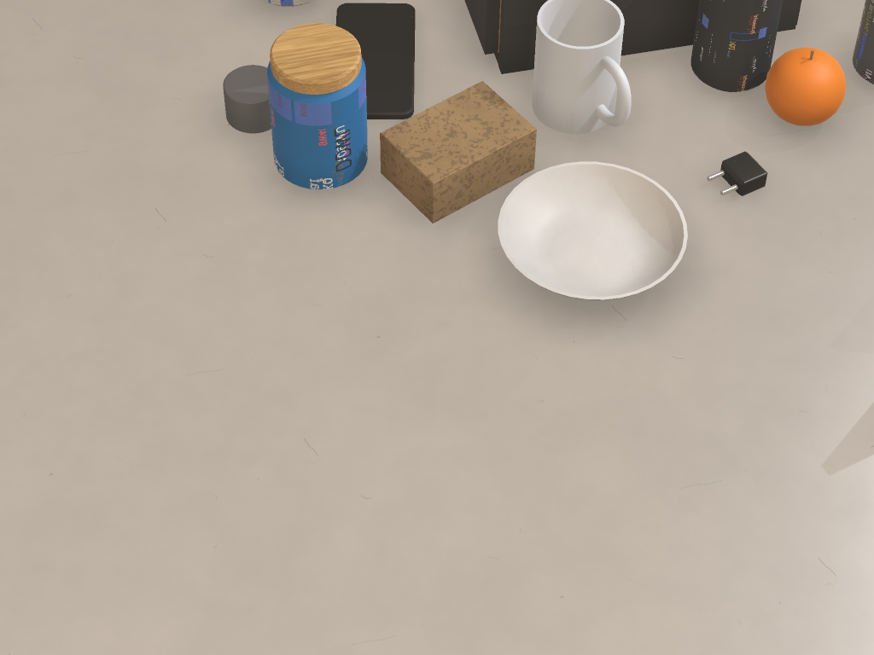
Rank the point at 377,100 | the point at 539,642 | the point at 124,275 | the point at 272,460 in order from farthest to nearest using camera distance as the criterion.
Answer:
1. the point at 377,100
2. the point at 124,275
3. the point at 272,460
4. the point at 539,642

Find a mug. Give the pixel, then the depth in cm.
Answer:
(576, 72), 159.5 cm

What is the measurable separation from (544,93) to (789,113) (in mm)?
207

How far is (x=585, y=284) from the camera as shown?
153.1 centimetres

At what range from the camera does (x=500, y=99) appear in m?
1.605

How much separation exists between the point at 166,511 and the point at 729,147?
1.909 feet

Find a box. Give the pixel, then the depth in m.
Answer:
[457, 151], 1.565 m

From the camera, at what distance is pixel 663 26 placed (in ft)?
5.567

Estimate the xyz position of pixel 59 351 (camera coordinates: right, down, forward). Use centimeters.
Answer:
(-29.1, 1.9, 148.7)

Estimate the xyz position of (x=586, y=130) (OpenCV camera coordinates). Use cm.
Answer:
(12.8, -16.8, 164.6)

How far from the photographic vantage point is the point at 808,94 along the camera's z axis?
1.610 meters

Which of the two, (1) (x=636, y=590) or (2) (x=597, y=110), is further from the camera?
(2) (x=597, y=110)

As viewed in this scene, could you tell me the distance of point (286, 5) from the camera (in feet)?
5.720

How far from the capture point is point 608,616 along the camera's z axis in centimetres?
133.7

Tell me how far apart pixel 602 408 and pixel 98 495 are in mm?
379

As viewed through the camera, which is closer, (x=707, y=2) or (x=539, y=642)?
(x=539, y=642)

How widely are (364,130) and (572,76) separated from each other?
178 millimetres

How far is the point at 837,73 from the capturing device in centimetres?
161.9

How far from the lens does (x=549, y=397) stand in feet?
4.794
